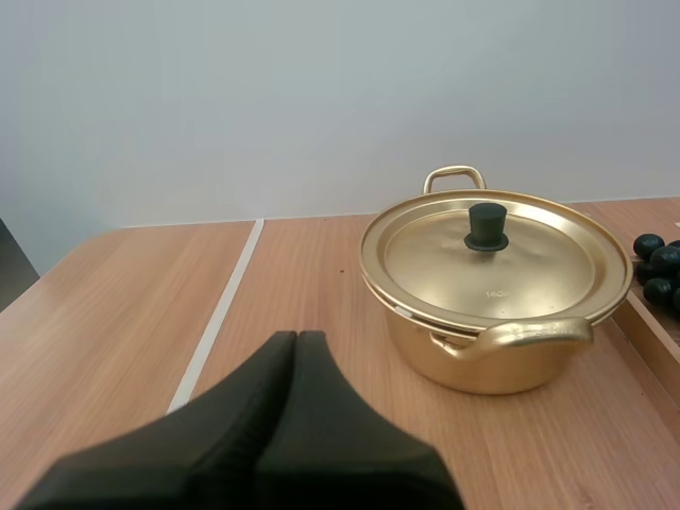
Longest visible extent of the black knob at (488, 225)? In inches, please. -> 1.2 inches
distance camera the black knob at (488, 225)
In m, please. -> 0.258 meters
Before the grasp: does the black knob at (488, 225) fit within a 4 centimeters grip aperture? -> yes
